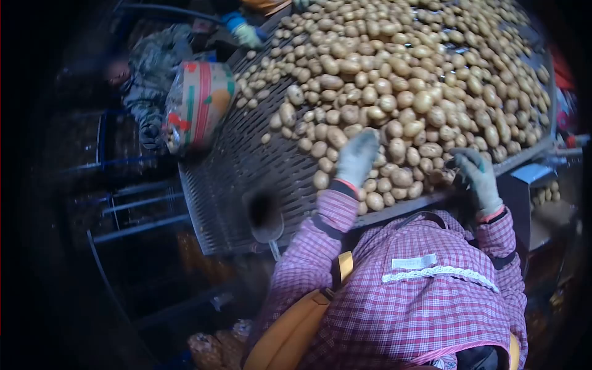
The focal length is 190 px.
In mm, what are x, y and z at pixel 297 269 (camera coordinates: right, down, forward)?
(-16, 145, 322)

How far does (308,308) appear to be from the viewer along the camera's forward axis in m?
0.212

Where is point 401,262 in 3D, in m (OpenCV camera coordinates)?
(0.134, 0.103, 0.229)

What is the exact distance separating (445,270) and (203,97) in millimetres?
897

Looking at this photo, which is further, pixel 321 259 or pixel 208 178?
pixel 208 178

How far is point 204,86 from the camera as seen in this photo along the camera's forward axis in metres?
0.622

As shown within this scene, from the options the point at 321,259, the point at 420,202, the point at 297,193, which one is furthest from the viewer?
the point at 297,193

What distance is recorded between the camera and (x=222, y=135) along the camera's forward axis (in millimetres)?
916

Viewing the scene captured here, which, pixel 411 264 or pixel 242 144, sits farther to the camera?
pixel 242 144

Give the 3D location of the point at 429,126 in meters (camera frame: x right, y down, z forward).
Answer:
(0.324, -0.167, 0.401)

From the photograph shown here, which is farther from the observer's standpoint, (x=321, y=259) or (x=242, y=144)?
(x=242, y=144)

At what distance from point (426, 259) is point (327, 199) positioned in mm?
231

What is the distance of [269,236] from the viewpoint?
74.9 cm

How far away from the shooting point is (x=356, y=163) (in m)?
0.385

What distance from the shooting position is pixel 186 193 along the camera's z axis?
121.3 cm

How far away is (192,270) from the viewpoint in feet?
6.466

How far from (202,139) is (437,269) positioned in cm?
95.4

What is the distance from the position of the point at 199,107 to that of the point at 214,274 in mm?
2025

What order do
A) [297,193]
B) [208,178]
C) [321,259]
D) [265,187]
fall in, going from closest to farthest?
[321,259] → [297,193] → [265,187] → [208,178]

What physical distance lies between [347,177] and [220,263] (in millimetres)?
2037

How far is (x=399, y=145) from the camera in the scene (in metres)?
0.424

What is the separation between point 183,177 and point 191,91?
0.825m

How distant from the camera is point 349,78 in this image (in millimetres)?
491
